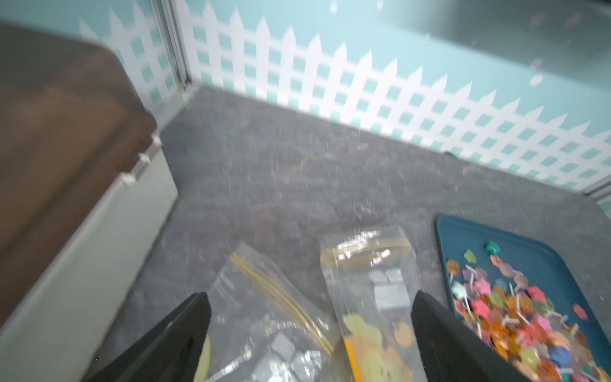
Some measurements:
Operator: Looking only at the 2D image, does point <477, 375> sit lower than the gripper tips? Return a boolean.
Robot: True.
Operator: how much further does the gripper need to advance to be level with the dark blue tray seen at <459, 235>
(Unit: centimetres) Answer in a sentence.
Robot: Counting only the direction the gripper points, the dark blue tray seen at <459, 235> is ahead of the jaw tips by 27.3 centimeters.
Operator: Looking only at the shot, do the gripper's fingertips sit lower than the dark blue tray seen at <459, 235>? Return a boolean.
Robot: True.
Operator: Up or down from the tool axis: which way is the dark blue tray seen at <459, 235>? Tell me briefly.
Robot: You'd move down.
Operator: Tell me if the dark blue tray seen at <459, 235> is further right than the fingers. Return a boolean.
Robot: True
